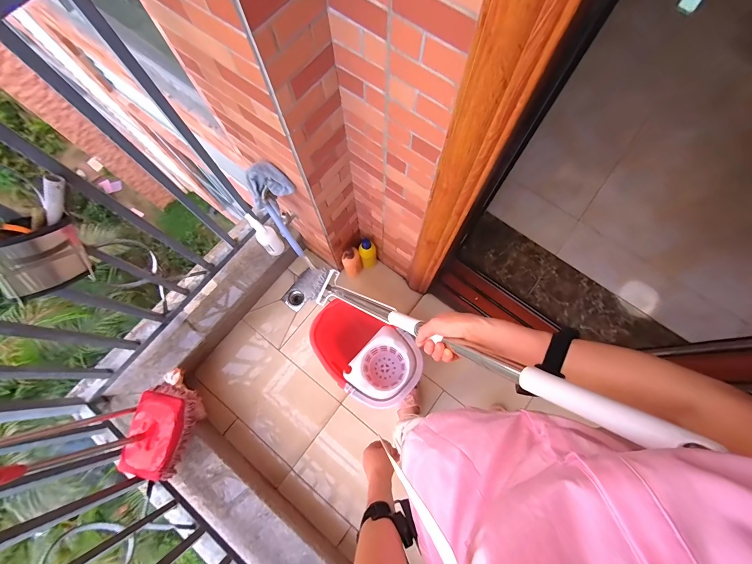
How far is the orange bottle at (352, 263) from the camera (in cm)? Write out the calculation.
Opposite edges: (347, 249), (356, 275)
Real span: about 12.3 cm
Apparent span = sqrt((356 - 347)^2 + (275 - 249)^2) = 28 px
Focal length: about 320 px
Depth = focal length * real span / apparent span = 320 * 12.3 / 28 = 140.6 cm
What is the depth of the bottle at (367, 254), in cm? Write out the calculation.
Opposite edges: (364, 238), (372, 266)
Real span: about 13.0 cm
Apparent span = sqrt((372 - 364)^2 + (266 - 238)^2) = 29 px
Depth = focal length * real span / apparent span = 320 * 13.0 / 29 = 143.4 cm
